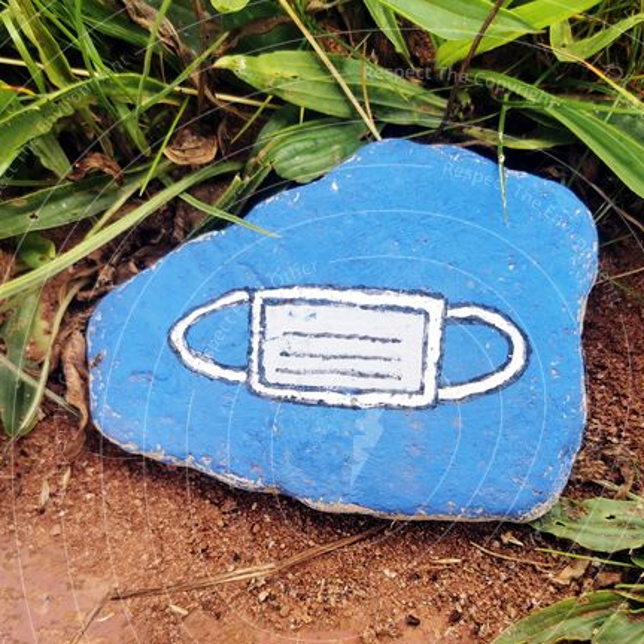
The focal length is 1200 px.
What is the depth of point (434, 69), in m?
0.25
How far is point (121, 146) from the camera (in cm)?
25.6
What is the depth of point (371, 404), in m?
0.24
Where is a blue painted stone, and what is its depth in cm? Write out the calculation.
Pixel: (365, 342)
Edge pixels: (93, 377), (580, 315)
Apparent span = √((580 − 93)² + (377 − 315)²) = 491 px
Physical span ≈ 10.1 cm
Distance = focal length × physical span ÷ apparent span = 1200 × 10.1 ÷ 491 = 24.7 cm
